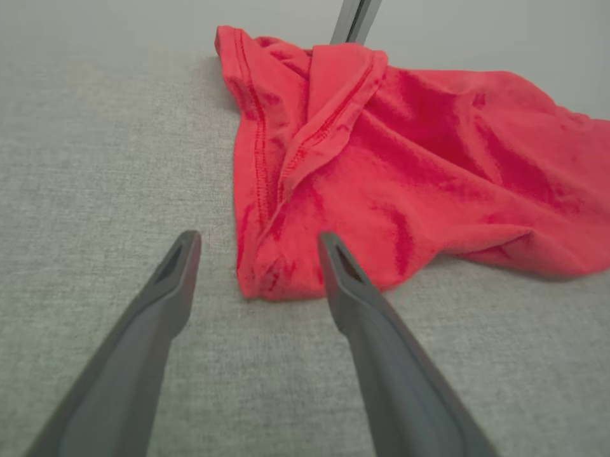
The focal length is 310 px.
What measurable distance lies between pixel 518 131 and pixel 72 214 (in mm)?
261

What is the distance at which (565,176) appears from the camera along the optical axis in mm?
196

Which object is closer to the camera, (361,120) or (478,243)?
(478,243)

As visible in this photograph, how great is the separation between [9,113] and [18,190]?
0.07 meters

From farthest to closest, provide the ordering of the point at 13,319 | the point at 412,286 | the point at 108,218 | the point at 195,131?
the point at 195,131 > the point at 412,286 > the point at 108,218 > the point at 13,319

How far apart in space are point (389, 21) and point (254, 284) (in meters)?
0.62

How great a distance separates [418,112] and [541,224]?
94 mm

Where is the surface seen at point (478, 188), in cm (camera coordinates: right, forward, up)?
(9.1, 17.4, 2.1)

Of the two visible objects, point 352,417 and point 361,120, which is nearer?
point 352,417

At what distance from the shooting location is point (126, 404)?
54 millimetres

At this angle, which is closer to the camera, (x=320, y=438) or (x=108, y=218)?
(x=320, y=438)

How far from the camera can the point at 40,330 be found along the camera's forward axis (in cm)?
9.3

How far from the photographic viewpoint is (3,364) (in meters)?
0.09

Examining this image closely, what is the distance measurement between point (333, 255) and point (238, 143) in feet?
0.35

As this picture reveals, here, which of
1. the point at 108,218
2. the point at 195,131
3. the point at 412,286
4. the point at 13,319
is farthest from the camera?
the point at 195,131

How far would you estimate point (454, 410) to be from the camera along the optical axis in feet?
0.19

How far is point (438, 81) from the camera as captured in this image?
0.21m

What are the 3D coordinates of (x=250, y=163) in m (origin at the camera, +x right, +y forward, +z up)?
(-0.029, 0.162, 0.034)

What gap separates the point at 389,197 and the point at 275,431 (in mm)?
115

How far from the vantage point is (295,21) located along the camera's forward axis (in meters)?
0.53

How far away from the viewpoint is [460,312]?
0.473 ft

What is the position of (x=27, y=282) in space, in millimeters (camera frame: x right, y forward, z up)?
(-100, 100, -20)

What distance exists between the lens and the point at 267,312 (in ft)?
0.39
